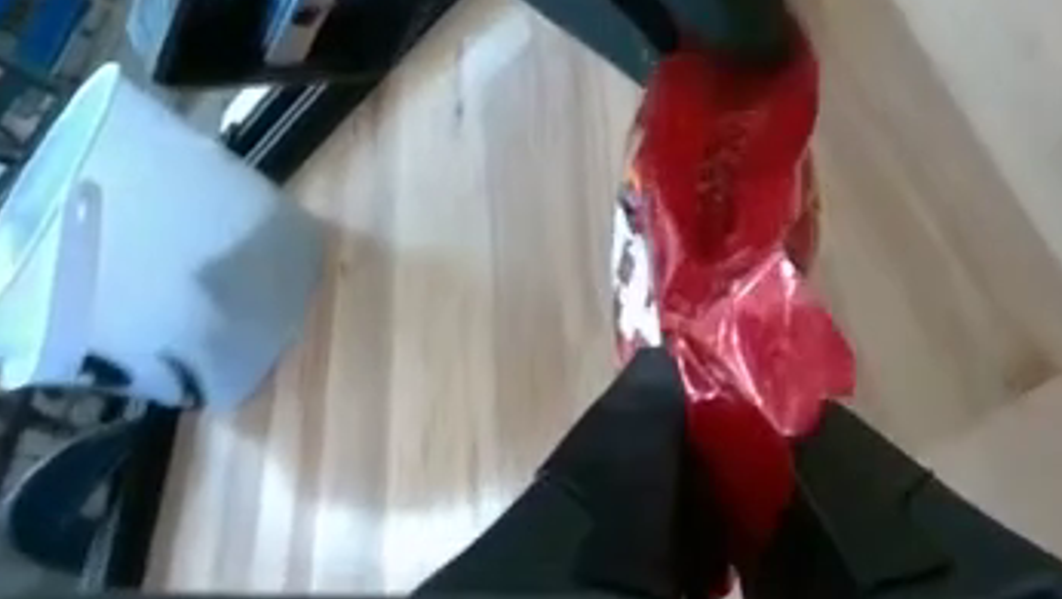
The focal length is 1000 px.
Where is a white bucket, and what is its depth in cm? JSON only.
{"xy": [151, 256], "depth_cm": 39.9}
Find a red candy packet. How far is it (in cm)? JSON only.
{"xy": [716, 195], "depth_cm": 10.3}
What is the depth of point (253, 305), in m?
0.438
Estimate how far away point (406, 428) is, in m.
0.347
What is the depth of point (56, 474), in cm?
48.9
